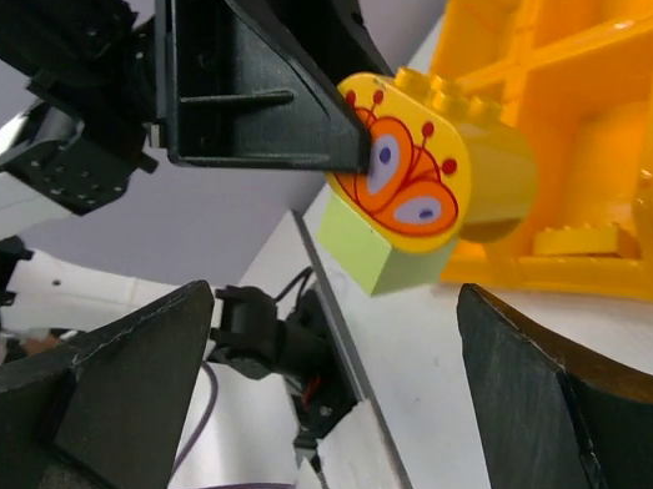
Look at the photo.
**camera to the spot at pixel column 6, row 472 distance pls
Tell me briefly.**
About 67 mm from the camera.

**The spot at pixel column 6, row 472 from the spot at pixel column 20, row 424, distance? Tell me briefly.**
Around 6 mm, point to point.

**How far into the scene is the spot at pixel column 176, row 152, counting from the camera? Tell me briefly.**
Estimated at 180 mm.

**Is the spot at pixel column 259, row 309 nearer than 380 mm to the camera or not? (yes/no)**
no

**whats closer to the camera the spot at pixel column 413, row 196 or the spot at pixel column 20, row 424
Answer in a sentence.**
The spot at pixel column 20, row 424 is closest.

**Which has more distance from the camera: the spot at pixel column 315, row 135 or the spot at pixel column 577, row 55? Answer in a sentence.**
The spot at pixel column 577, row 55 lies farther out.

